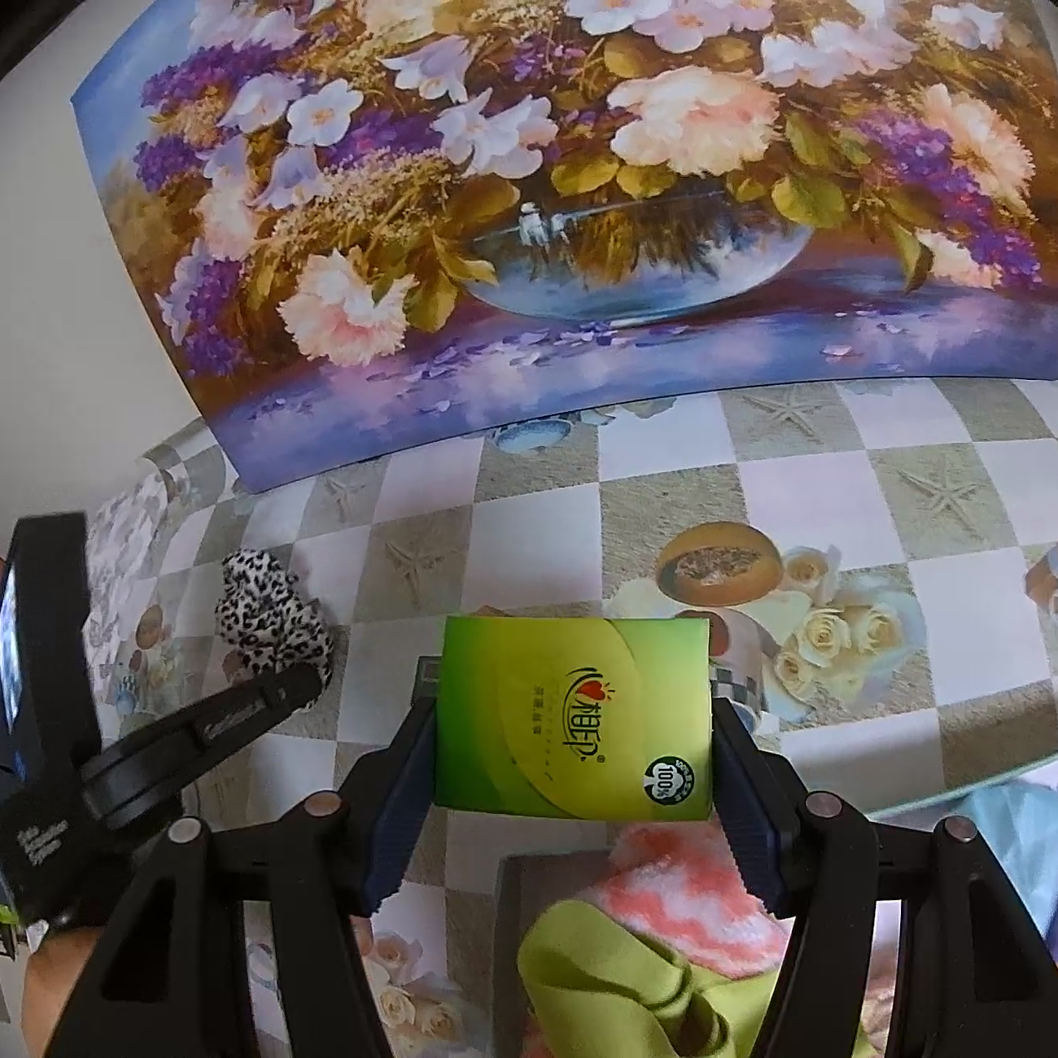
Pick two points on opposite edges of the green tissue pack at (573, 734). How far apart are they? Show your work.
True span ≈ 4.5 cm
Edge pixels: (573, 817), (575, 617)
Span in the image = √((575 − 573)² + (817 − 617)²) = 200 px
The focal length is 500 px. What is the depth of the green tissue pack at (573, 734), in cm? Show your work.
Depth = focal length × true span / span in the image = 500 × 4.5 / 200 = 11.2 cm
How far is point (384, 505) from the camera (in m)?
0.280
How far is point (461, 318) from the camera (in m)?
0.231
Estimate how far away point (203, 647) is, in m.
0.279
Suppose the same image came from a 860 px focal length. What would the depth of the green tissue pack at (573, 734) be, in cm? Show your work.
Depth = focal length × true span / span in the image = 860 × 4.5 / 200 = 19.4 cm
